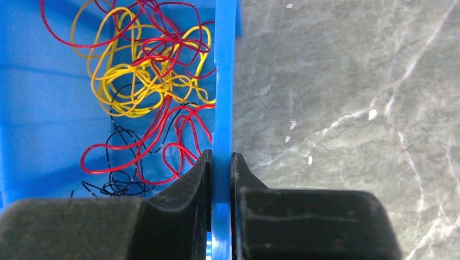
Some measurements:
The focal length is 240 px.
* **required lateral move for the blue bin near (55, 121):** Left
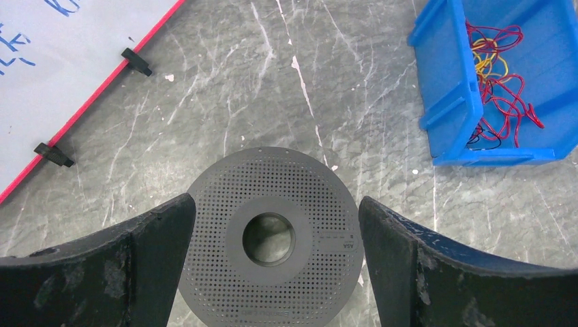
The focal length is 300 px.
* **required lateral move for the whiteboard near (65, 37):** Left
